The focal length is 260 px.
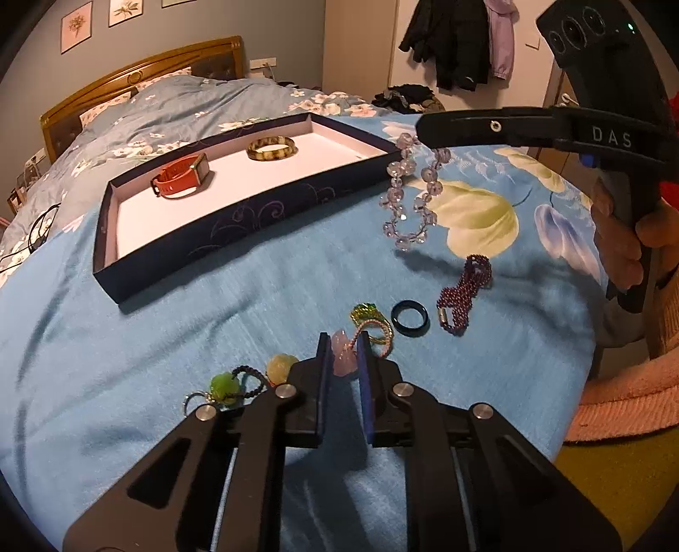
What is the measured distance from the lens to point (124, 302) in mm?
137

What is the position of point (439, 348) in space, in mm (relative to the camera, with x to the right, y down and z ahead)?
(54, 42, 135)

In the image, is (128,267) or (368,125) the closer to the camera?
(128,267)

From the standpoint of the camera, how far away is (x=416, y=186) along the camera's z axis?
0.254 m

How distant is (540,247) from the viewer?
20.3cm

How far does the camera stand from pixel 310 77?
2.077 meters

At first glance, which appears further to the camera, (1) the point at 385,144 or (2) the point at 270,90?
(2) the point at 270,90

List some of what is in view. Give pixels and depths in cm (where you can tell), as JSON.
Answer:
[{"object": "blue box", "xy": [238, 221], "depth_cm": 17.3}, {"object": "clear bead bracelet", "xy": [409, 191]}, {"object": "pink charm", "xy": [345, 356], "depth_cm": 12.5}]

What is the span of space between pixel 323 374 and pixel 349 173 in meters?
0.176

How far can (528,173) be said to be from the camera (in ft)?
1.099

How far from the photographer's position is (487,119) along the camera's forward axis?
9.0cm

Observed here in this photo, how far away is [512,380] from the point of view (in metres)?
0.120

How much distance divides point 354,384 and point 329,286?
63mm

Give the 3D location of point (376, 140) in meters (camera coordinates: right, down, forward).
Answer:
(0.040, -0.153, 0.272)

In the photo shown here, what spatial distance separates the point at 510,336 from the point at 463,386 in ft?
0.172

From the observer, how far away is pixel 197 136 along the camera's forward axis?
2.199 ft

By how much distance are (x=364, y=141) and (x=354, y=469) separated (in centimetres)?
31.5

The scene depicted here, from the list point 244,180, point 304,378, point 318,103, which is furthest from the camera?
point 318,103
